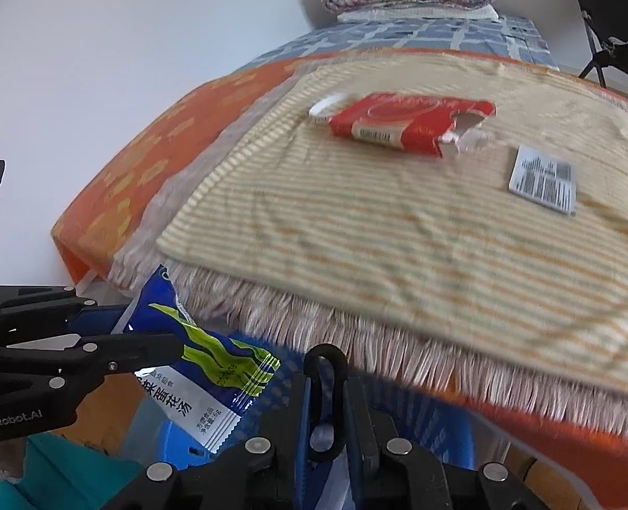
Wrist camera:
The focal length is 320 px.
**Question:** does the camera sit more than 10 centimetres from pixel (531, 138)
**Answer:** Yes.

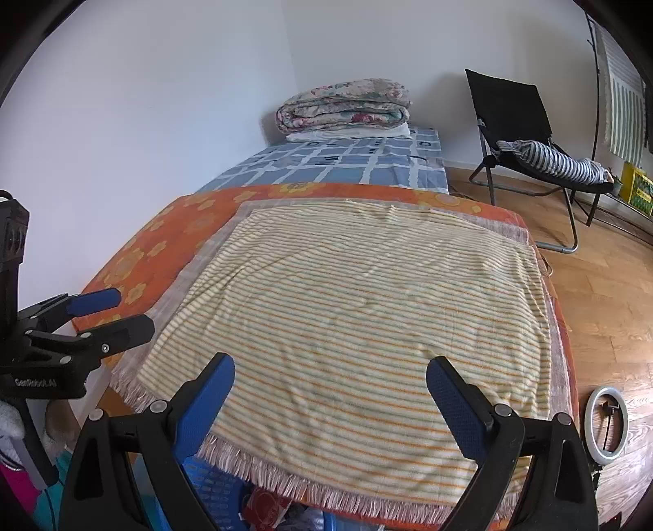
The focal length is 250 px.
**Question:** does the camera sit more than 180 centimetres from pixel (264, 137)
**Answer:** No.

